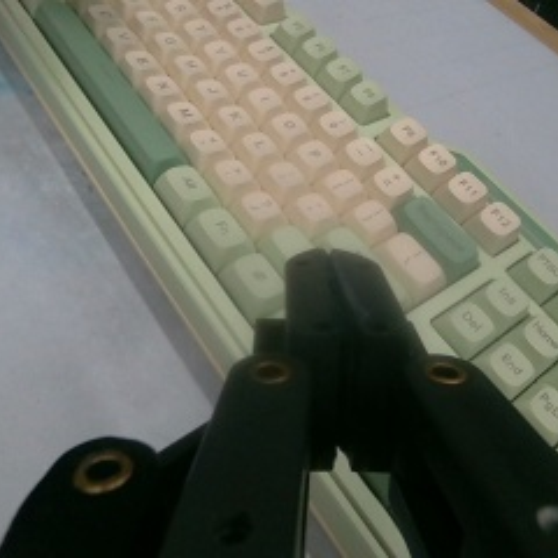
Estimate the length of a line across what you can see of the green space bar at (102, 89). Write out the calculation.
True size ≈ 1.6 cm
Edge pixels: (91, 98), (121, 76)
Apparent size = √((121 − 91)² + (98 − 76)²) = 37 px
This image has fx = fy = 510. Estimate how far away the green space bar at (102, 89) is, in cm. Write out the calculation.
Depth = focal length × true size ÷ apparent size = 510 × 1.6 ÷ 37 = 22.1 cm
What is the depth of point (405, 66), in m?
0.340
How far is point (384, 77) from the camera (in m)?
0.324
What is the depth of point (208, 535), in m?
0.048
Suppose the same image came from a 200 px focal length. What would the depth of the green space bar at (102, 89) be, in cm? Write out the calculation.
Depth = focal length × true size ÷ apparent size = 200 × 1.6 ÷ 37 = 8.6 cm
